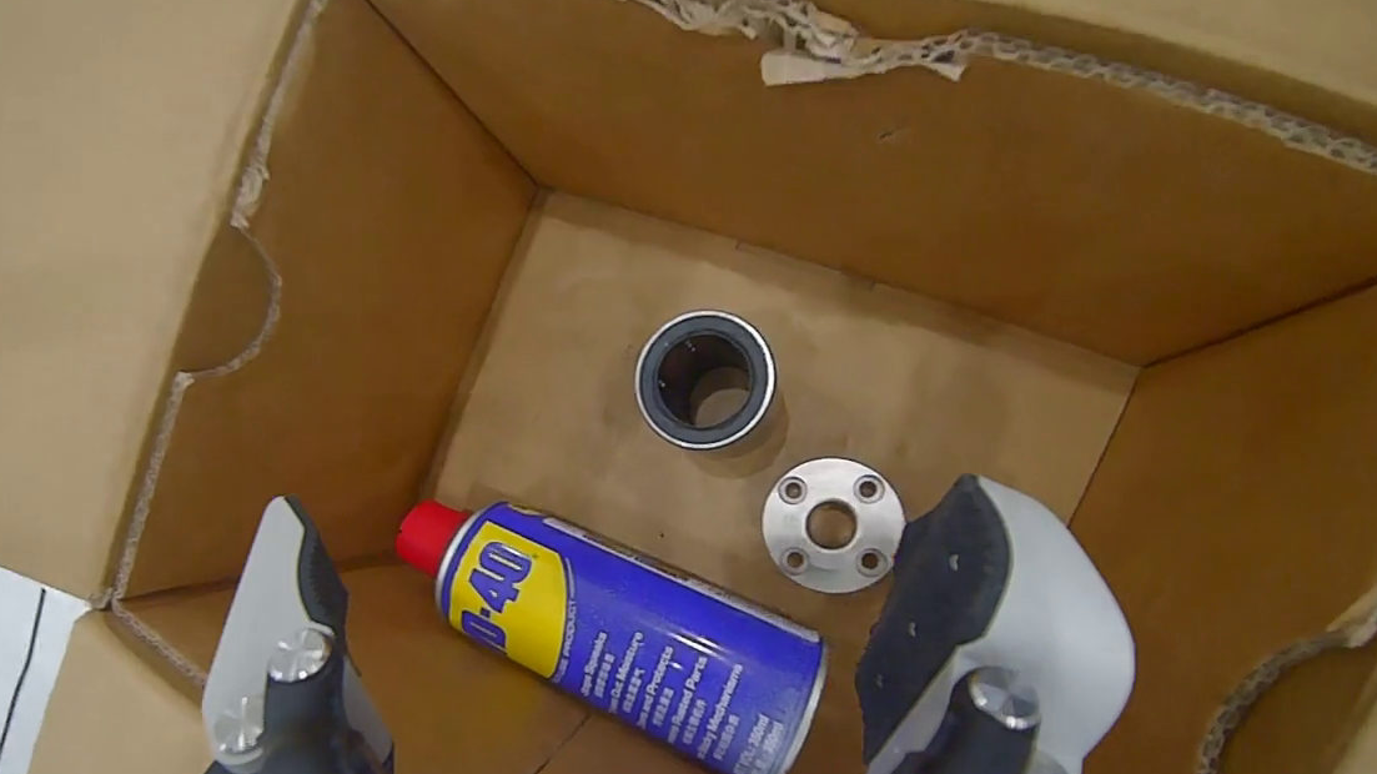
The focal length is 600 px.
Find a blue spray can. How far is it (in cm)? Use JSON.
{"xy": [683, 659], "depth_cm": 22.2}
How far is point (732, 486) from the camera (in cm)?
28.1
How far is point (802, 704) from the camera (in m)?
0.210
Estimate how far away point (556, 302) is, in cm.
31.0
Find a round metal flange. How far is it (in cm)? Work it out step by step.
Pixel: (833, 518)
Opposite edges: (809, 586), (853, 460)
Size in the image = sqrt((853 - 809)**2 + (586 - 460)**2) = 133 px
True size ~ 5.5 cm
Depth = focal length * true size / size in the image = 600 * 5.5 / 133 = 24.8 cm
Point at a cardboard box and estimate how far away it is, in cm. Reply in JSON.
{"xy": [1082, 216], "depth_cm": 15.2}
